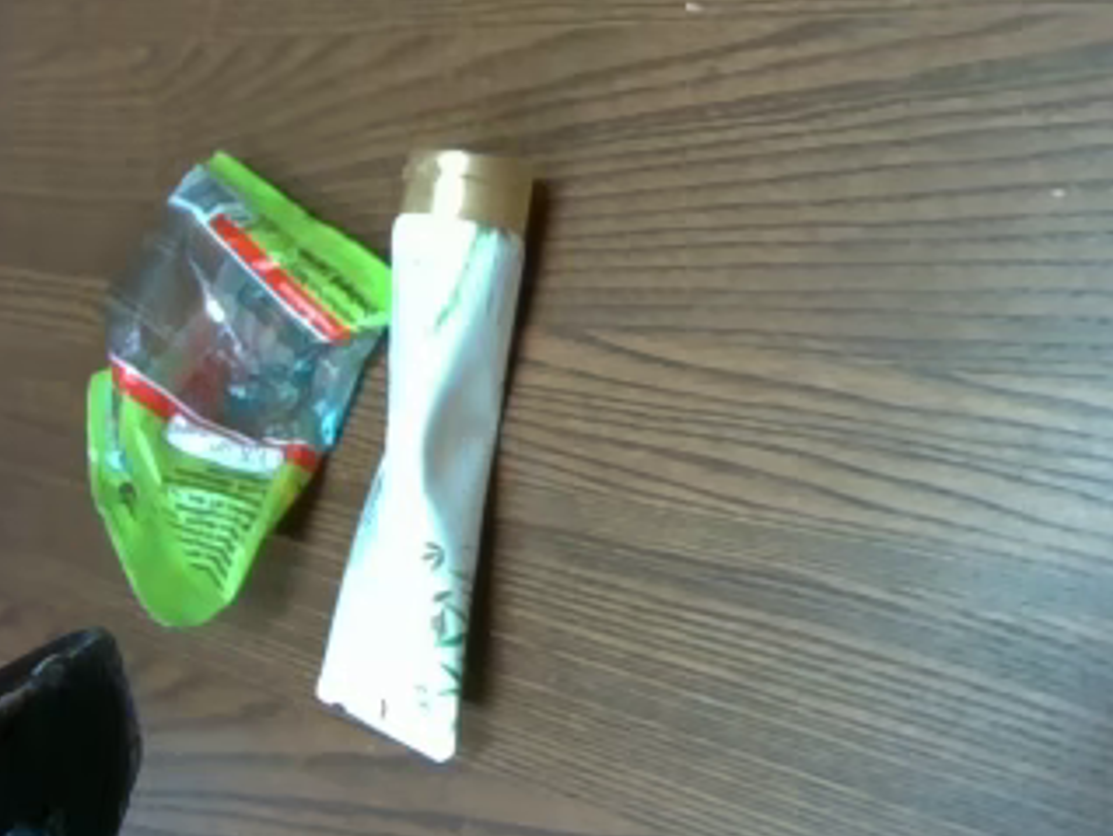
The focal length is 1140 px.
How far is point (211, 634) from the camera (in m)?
0.478
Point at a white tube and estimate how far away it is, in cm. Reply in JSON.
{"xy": [456, 236], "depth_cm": 40.7}
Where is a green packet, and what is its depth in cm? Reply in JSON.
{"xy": [246, 316], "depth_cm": 46.0}
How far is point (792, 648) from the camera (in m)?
0.364
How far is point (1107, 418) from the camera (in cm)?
33.5
